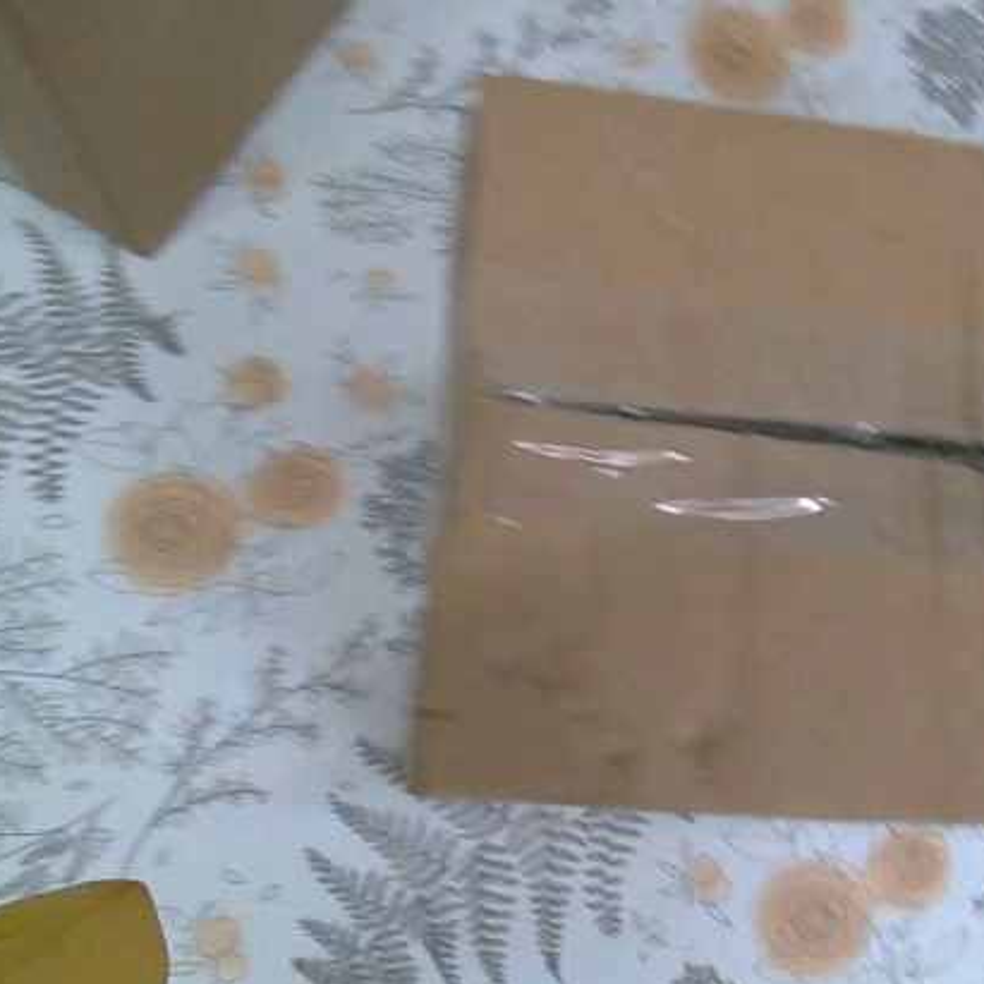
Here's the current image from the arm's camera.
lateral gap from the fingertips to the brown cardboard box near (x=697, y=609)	right 1.4 cm
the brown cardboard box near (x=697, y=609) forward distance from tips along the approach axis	7.2 cm
